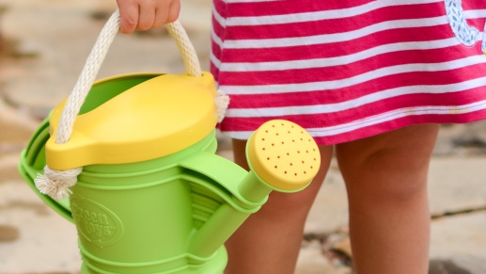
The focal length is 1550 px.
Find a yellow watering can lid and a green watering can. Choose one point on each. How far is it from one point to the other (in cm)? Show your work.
Yellow watering can lid: at (137, 122), depth ≈ 116.9 cm
Green watering can: at (155, 175), depth ≈ 117.9 cm
Difference in the image plane ≈ 4.1 cm
Depth difference = 117.9 - 116.9 = 1.0 cm
Total distance = √(difference in the image plane² + depth difference²) = √(4.1² + 1.0²) = 4.2 cm
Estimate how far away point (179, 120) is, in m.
1.174
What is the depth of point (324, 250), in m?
1.708
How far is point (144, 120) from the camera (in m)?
1.170
